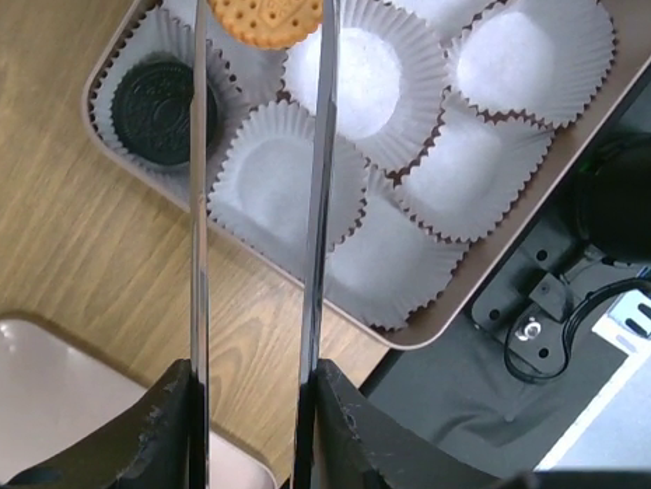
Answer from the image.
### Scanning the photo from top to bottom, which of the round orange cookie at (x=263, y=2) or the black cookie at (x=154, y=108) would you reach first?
the round orange cookie

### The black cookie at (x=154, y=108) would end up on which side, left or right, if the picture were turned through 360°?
left

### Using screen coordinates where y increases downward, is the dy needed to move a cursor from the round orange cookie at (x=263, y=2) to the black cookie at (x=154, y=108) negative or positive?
positive

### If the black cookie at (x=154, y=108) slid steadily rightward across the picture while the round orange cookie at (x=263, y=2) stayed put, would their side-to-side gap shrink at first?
yes

